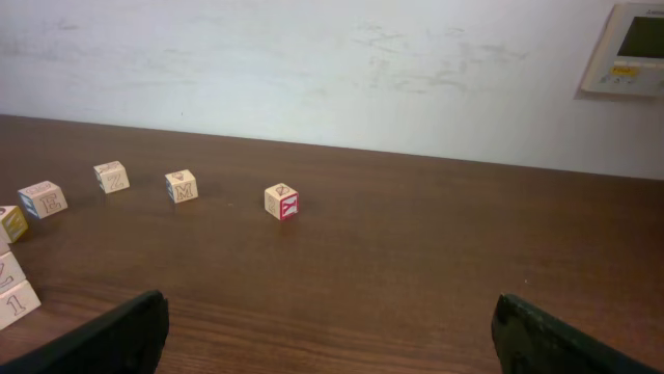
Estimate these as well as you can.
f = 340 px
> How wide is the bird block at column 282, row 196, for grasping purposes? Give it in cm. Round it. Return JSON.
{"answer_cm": 4}
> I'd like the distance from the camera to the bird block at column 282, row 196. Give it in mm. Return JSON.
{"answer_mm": 408}
